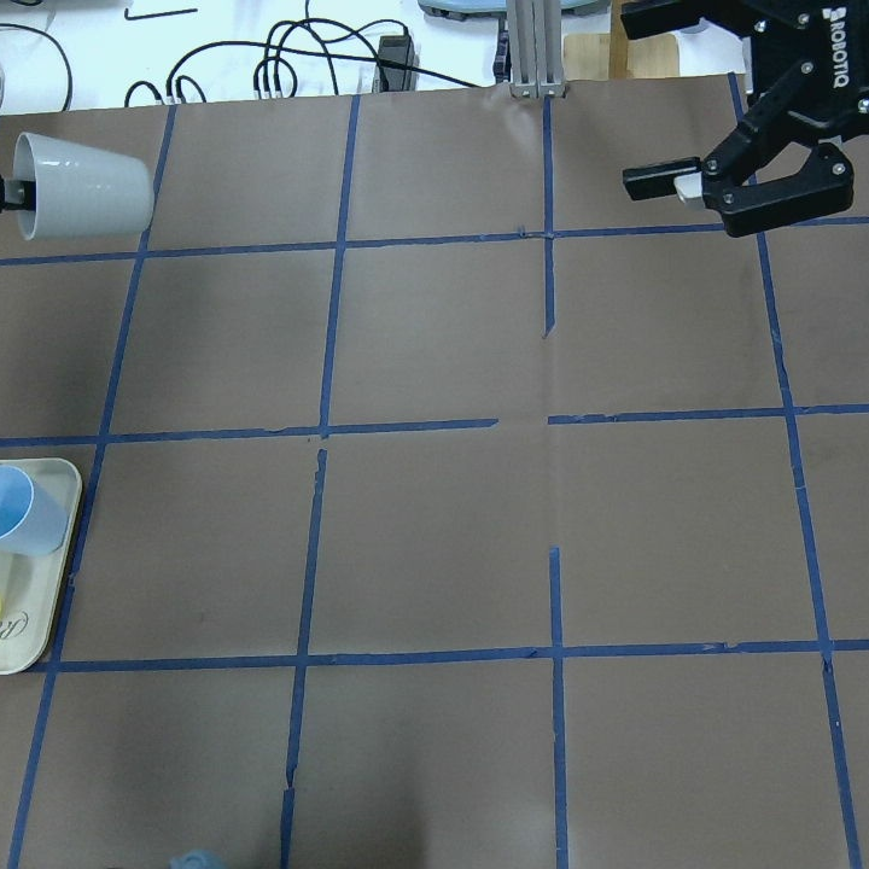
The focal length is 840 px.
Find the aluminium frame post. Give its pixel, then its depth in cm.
(535, 25), 96.9 cm
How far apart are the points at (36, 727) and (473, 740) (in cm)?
40.7
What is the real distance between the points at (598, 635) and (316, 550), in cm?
28.9
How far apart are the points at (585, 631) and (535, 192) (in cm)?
52.1
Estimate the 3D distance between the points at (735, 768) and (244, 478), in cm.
55.4
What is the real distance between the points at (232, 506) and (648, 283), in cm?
50.8
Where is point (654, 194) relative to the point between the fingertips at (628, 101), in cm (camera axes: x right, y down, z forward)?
1.0, 5.3, -2.1
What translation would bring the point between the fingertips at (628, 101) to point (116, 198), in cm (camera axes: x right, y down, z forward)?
-36.1, -0.9, 20.6
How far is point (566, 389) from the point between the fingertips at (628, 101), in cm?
48.7
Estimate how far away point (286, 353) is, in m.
0.939
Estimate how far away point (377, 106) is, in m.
1.083
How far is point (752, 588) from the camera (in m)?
0.800
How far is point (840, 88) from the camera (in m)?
0.378
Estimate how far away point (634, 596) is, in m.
0.801
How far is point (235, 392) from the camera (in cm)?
91.6
